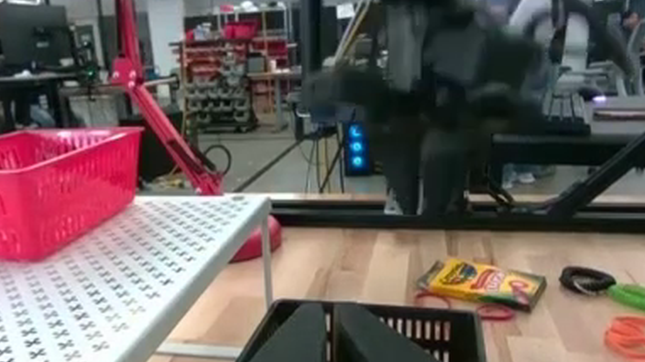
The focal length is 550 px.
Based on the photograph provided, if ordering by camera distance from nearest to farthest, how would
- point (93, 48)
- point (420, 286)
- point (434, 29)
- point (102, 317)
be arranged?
point (102, 317) < point (434, 29) < point (420, 286) < point (93, 48)

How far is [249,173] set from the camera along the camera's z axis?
4.04m

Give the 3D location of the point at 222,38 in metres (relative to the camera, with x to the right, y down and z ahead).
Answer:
(-0.796, -1.121, 4.375)

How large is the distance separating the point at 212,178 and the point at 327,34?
27.22 inches

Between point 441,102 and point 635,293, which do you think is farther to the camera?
point 635,293

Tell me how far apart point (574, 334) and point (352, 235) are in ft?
1.07

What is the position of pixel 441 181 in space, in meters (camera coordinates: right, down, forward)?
(0.088, 0.001, 0.421)

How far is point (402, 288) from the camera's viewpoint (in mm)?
577

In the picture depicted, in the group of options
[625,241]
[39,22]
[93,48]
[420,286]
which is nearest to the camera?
[420,286]

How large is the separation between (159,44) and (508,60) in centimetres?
442.9

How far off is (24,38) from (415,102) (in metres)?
3.93

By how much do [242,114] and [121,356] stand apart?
4.30 m

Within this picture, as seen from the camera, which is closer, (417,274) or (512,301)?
(512,301)

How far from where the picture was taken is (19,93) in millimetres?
3619

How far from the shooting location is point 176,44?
14.322 feet

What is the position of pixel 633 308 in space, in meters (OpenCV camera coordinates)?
(0.285, 0.118, 0.516)

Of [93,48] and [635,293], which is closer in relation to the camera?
[635,293]

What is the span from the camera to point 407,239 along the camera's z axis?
2.371 feet

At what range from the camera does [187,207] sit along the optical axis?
40.7 centimetres

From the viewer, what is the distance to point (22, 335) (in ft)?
0.71

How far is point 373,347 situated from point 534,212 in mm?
708

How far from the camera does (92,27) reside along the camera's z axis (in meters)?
4.21

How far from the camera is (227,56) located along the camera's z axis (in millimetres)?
4371
